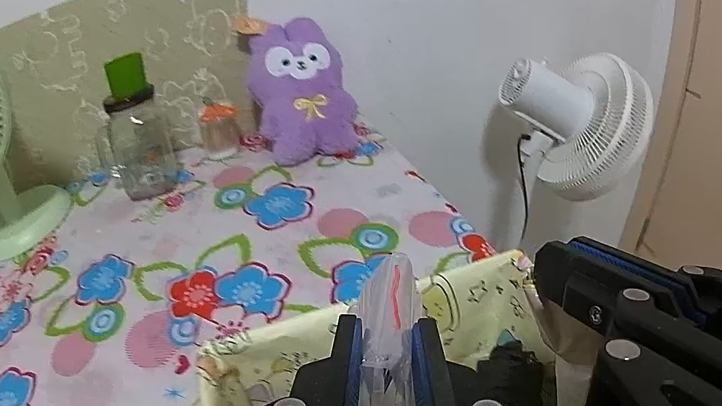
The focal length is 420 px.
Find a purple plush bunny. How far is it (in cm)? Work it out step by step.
Location: (294, 75)
Endpoints: (258, 102), (341, 79)
Size in the image = √((341 - 258)² + (102 - 79)²) = 86 px
Physical size ≈ 11.9 cm
Depth = focal length × physical size / size in the image = 420 × 11.9 / 86 = 58.1 cm
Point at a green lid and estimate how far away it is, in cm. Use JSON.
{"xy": [127, 68], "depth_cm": 41.9}
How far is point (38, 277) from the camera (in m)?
0.37
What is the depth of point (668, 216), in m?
1.03
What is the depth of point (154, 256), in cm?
40.3
